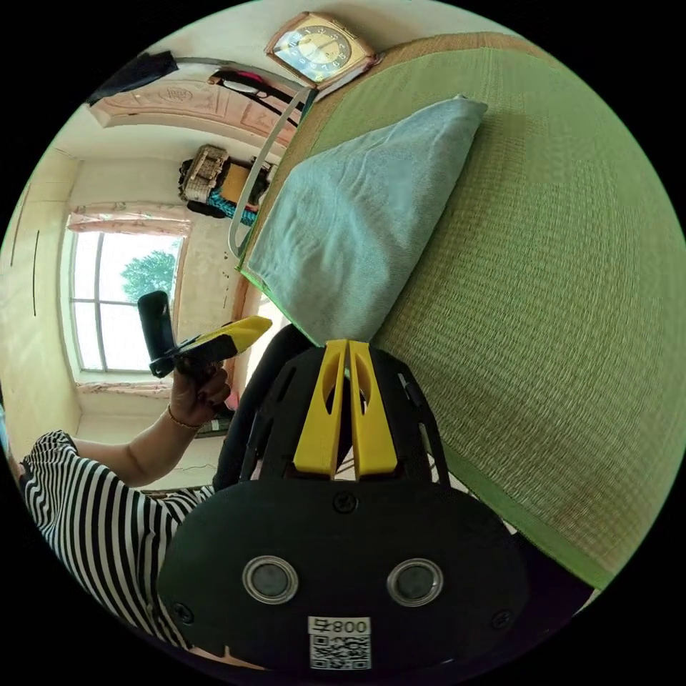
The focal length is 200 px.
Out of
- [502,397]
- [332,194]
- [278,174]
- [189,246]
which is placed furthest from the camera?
[189,246]

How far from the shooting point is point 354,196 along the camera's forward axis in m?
0.186

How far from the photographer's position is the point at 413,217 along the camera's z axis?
0.153 meters

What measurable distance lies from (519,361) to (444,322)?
0.066 metres

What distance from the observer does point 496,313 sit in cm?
12.0

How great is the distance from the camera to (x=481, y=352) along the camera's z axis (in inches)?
5.00

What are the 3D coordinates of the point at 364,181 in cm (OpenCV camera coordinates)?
(2.1, -18.4, 17.4)

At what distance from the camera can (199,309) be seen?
2.187 m

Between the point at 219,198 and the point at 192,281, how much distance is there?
3.686 ft

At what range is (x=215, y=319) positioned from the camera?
7.786 ft

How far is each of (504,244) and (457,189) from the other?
0.076 metres

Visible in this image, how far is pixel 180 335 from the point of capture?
2.169m

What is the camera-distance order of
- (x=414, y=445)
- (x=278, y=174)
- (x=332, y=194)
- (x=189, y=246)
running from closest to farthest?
(x=414, y=445), (x=332, y=194), (x=278, y=174), (x=189, y=246)

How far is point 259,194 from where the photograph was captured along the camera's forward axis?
1411 mm

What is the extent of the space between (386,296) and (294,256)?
0.172 meters

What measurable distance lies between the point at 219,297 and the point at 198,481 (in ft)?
8.035

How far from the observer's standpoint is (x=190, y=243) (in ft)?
5.610

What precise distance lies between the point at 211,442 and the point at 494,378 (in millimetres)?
3546

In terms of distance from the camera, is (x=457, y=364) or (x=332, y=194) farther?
(x=332, y=194)

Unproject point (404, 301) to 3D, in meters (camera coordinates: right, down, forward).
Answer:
(0.055, -0.045, 0.179)

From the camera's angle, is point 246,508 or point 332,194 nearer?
point 246,508

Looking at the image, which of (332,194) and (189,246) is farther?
(189,246)

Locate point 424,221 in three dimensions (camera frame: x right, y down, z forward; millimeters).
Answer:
(69, -112, 147)
